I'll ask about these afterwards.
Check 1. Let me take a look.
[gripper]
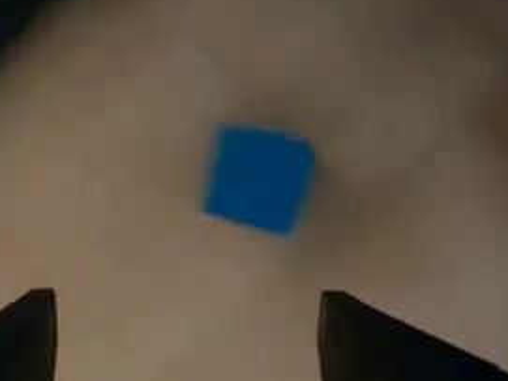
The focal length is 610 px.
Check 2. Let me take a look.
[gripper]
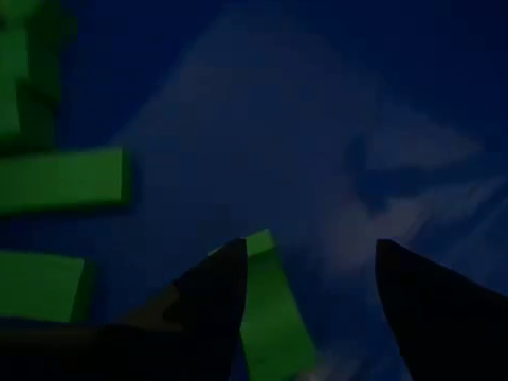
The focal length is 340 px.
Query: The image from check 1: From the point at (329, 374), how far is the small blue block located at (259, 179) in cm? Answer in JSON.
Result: {"result_cm": 10.6}
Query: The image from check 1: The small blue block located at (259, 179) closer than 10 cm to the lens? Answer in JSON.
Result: {"result": false}
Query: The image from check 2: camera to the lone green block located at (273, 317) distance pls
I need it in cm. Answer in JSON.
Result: {"result_cm": 15.4}
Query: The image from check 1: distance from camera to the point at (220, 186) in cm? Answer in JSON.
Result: {"result_cm": 20.5}
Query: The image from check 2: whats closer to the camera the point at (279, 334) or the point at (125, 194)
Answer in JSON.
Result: {"result": "point at (279, 334)"}
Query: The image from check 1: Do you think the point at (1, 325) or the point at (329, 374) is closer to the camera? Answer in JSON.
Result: {"result": "point at (1, 325)"}
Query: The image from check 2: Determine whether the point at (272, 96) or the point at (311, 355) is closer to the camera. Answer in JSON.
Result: {"result": "point at (311, 355)"}
